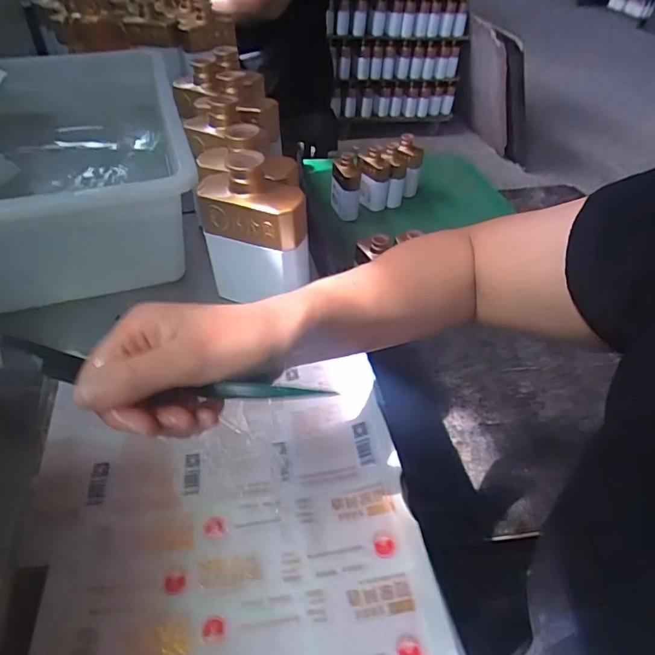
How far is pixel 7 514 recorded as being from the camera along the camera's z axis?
0.242 m

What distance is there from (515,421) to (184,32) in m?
1.037

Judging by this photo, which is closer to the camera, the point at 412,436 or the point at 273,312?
the point at 273,312

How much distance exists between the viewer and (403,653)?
30.3 centimetres

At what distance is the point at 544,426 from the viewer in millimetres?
824

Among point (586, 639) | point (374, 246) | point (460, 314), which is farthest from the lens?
point (374, 246)

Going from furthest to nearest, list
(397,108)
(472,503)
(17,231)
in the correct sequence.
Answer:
1. (397,108)
2. (472,503)
3. (17,231)

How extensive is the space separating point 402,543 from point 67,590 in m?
0.241

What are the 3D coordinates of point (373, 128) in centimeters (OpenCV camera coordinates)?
(26.5, -114.0, 264.8)

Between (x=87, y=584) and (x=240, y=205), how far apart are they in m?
0.332

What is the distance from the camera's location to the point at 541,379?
0.908m

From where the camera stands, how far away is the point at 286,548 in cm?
35.0

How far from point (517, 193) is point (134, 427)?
6.402 feet

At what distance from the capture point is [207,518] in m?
0.365

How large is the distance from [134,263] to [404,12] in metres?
2.303

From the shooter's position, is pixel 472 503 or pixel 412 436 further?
pixel 412 436

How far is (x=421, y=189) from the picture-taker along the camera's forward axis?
148.9 centimetres

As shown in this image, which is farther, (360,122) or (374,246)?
(360,122)

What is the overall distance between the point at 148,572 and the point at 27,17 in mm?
1134

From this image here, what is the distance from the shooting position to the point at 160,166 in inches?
22.61

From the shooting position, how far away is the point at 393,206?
4.801 ft

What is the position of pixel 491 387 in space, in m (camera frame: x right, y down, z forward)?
(0.316, 0.115, 0.888)

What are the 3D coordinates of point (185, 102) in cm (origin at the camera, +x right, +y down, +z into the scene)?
(-20.4, -32.3, 66.3)
